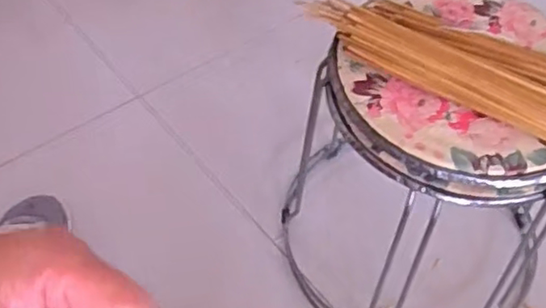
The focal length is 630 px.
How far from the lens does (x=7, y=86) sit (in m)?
2.33

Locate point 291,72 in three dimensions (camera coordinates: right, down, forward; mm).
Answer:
(33, -143, 1083)

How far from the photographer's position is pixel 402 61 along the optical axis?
61.0 centimetres

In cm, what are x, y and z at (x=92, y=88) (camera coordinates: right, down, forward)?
(-67.5, -25.2, 243.1)

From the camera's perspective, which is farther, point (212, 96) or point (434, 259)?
point (212, 96)

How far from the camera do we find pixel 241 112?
3.789ft

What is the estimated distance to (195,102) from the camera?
116.1cm

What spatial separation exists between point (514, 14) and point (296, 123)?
0.51m

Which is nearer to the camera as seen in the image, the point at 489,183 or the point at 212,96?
the point at 489,183

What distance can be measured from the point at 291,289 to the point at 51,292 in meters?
0.63

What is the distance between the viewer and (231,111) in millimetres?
1160

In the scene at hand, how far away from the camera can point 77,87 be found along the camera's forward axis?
7.976 feet

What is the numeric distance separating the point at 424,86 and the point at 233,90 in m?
0.58

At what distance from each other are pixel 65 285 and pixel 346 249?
25.64 inches

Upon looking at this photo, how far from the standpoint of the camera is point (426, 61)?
23.77 inches

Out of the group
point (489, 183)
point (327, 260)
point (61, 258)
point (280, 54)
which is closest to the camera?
point (61, 258)

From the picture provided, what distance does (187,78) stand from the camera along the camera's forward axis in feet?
3.74

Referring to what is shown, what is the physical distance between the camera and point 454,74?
597mm

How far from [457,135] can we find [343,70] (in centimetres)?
13.2

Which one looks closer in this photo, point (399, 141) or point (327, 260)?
point (399, 141)

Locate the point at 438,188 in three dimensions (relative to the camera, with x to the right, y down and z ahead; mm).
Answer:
(153, 31, 572)

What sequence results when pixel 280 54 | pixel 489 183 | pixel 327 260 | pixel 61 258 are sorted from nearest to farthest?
pixel 61 258
pixel 489 183
pixel 327 260
pixel 280 54

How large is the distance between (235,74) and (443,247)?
479 mm
